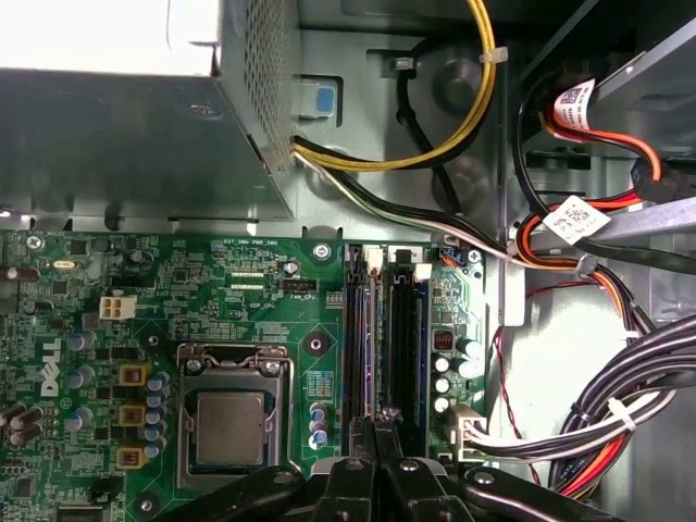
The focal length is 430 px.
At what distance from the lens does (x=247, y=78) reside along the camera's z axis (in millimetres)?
85

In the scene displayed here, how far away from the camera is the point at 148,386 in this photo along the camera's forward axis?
18.9 cm

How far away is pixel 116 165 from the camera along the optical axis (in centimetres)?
11.5

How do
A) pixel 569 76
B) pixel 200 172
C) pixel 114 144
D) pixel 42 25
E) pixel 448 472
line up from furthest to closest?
pixel 448 472
pixel 569 76
pixel 200 172
pixel 114 144
pixel 42 25

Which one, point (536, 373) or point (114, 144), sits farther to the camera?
point (536, 373)

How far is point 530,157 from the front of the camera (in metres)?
0.214

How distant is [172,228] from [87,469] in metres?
0.116

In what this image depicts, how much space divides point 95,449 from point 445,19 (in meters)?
0.260

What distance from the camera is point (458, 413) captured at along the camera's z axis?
185 mm

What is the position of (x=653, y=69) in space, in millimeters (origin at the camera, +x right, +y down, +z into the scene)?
(93, -60, 129)

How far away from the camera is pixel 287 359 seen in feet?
0.648

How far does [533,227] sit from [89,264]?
0.653ft

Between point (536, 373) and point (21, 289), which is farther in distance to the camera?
point (536, 373)

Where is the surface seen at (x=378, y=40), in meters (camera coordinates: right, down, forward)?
(0.017, -0.116, 0.220)

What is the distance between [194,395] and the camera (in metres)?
0.193

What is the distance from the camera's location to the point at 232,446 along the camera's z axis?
0.631ft

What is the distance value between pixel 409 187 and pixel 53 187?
0.150 metres

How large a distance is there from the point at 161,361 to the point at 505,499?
160 mm

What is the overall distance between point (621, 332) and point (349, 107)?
0.159 m

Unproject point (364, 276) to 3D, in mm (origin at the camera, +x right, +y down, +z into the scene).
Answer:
(8, 5, 199)

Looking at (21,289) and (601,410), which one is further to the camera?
(21,289)

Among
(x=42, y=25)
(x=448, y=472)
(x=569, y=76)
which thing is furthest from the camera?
(x=448, y=472)

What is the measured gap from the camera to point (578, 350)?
0.223m
